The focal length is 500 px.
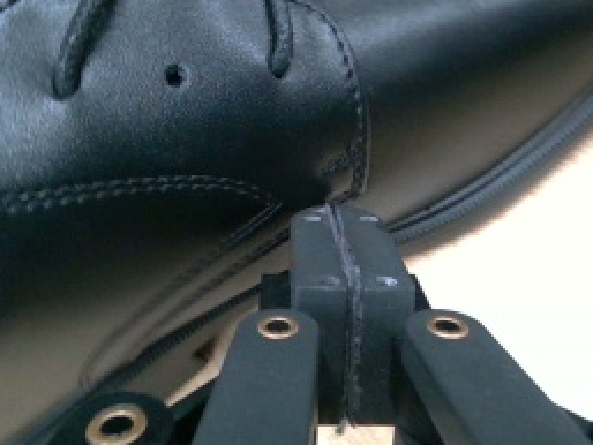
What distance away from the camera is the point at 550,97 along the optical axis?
5.41 inches

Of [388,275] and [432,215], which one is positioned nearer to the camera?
[388,275]

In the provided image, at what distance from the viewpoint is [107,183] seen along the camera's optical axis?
0.098 m

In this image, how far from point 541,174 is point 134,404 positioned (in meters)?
0.133

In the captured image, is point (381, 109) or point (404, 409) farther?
point (381, 109)

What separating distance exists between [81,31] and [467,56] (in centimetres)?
8.8

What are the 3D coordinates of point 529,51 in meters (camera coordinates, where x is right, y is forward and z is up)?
(0.060, 0.129, 0.044)

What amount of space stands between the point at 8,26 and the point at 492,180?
12.2 centimetres

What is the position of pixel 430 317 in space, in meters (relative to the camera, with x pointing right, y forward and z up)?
(0.020, 0.075, -0.014)

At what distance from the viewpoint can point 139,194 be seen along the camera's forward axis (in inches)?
4.03

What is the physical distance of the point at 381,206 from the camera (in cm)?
11.9

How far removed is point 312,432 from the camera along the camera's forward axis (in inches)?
2.15

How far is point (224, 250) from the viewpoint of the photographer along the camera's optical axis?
9.7 cm

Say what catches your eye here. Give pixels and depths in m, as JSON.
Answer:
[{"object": "laced flank", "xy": [151, 118], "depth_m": 0.100}]

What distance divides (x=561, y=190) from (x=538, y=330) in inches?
1.66

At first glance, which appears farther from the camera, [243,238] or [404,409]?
[243,238]

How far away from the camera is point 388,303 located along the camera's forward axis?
0.254 ft

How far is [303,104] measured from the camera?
10.2 centimetres
